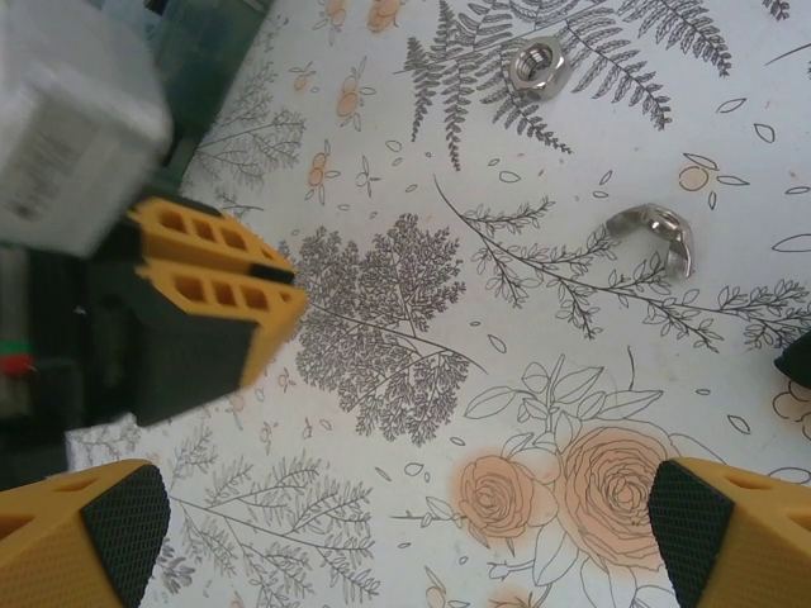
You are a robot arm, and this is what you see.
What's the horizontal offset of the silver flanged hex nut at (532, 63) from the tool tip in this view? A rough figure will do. right by 4 cm
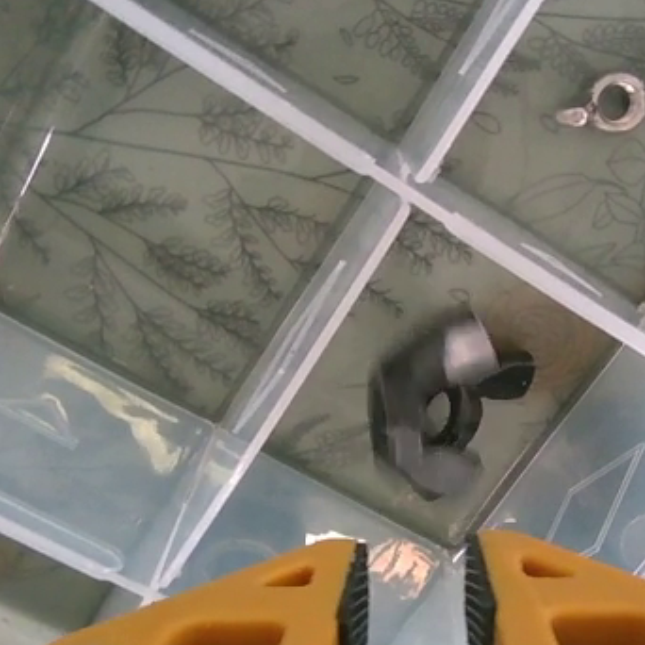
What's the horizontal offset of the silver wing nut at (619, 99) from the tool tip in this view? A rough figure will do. right by 4 cm
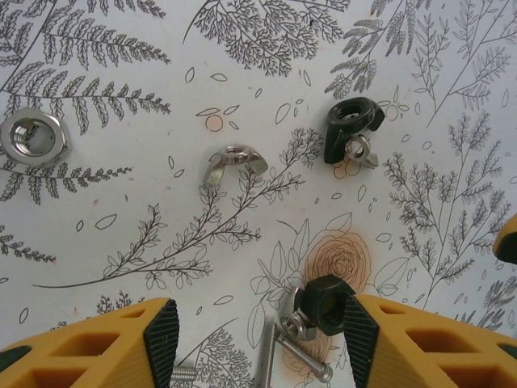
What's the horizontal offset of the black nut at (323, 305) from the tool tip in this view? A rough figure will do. right by 3 cm
